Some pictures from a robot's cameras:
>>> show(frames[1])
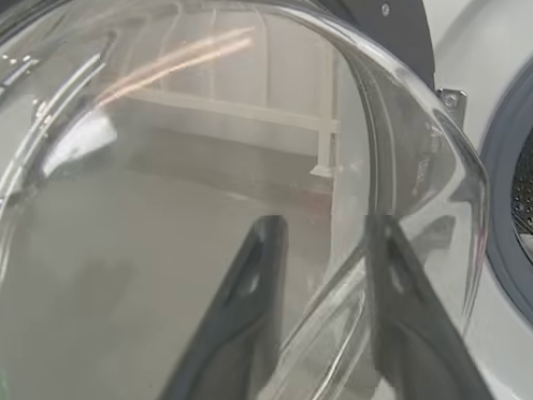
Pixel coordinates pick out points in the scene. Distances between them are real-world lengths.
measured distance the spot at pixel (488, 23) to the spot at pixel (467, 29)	1.7 centimetres
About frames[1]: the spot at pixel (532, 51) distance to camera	39.2 centimetres
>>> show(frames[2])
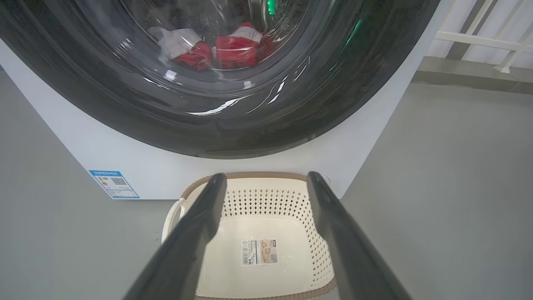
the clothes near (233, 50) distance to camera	34.0 centimetres
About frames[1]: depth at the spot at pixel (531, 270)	48.1 centimetres
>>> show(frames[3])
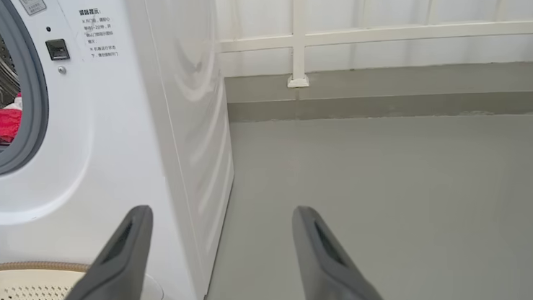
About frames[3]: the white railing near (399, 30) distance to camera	130.5 centimetres
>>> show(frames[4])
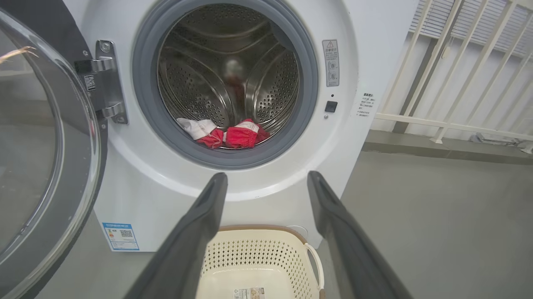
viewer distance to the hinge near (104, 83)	32.4 centimetres
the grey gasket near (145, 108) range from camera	37.5 centimetres
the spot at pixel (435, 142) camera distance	163.4 centimetres
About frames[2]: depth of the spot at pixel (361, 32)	22.3 centimetres
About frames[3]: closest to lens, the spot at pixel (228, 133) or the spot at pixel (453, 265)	the spot at pixel (453, 265)
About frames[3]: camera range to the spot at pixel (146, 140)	41.1 centimetres
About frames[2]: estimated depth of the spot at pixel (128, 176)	44.8 centimetres
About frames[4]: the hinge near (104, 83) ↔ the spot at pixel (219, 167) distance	25.6 centimetres
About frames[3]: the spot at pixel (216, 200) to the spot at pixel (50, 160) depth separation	29.4 centimetres
